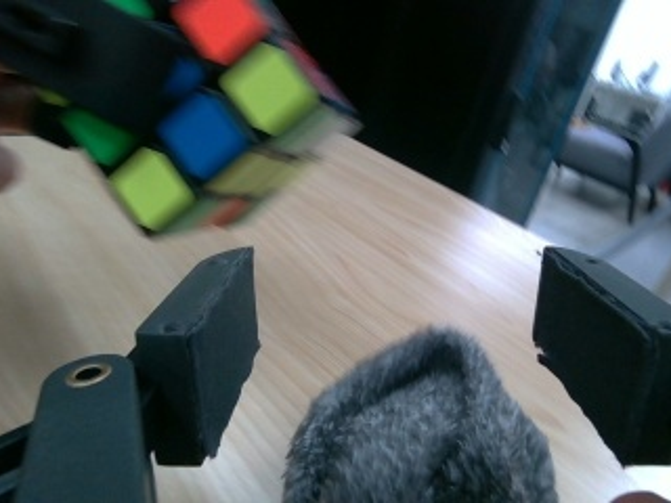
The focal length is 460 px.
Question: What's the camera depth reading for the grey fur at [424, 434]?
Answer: Close to 125 mm.

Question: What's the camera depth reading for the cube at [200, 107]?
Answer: Close to 103 mm.

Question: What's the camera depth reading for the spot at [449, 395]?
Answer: Close to 139 mm.

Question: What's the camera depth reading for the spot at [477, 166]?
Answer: Close to 1431 mm.

